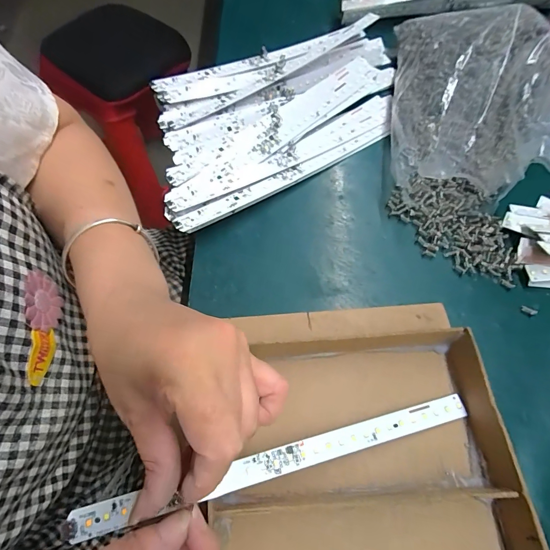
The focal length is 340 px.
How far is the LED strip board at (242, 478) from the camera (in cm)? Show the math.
Opposite edges: (65, 529), (465, 406)
True size ≈ 28.7 cm
Size in pixels = sqrt((465 - 65)^2 + (529 - 406)^2) = 418 px
Depth = focal length * true size / size in pixels = 340 * 28.7 / 418 = 23.3 cm
